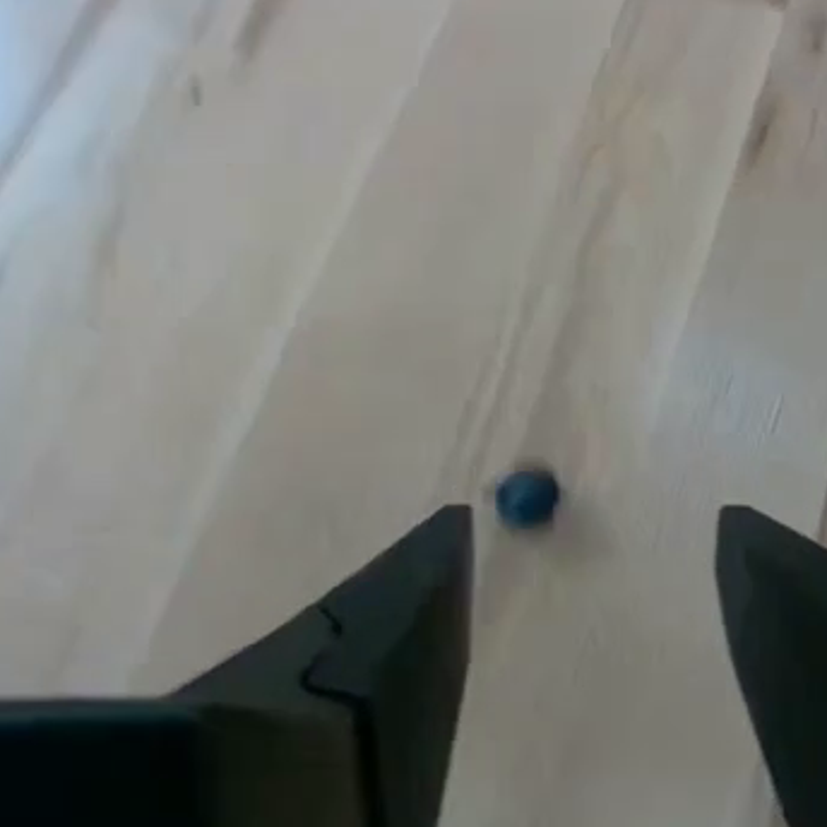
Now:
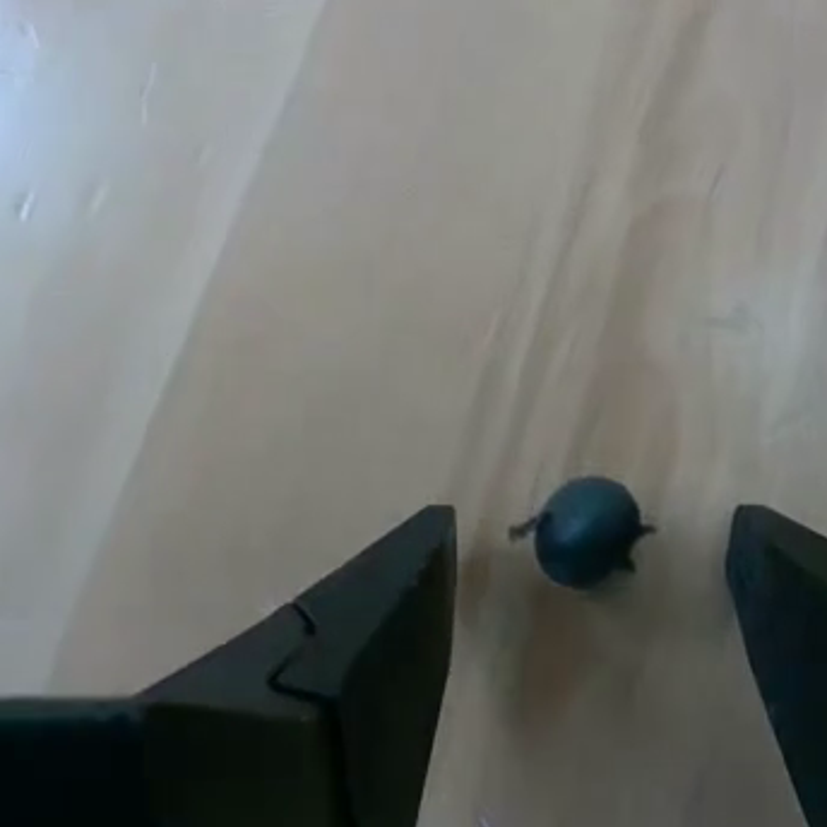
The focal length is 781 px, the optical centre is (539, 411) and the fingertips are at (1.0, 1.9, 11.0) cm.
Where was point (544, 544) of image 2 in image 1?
[501, 504]
